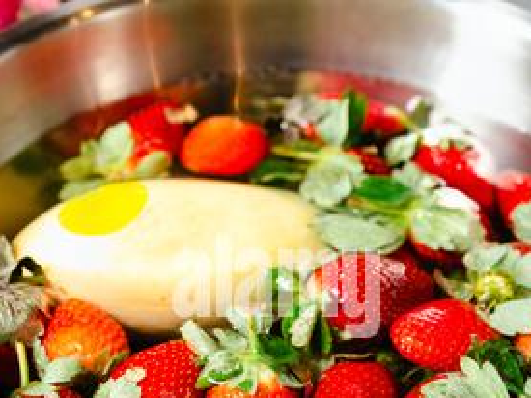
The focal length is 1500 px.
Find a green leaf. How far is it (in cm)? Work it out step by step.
Pixel: (358, 234)
Opposite edges: (317, 227), (404, 240)
Size in pixels = √((404 − 317)² + (240 − 227)²) = 88 px
True size ≈ 3.1 cm
Depth = focal length × true size / size in pixels = 1500 × 3.1 / 88 = 52.8 cm
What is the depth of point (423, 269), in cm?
53.8
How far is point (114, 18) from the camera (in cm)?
57.1
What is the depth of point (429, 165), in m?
0.569
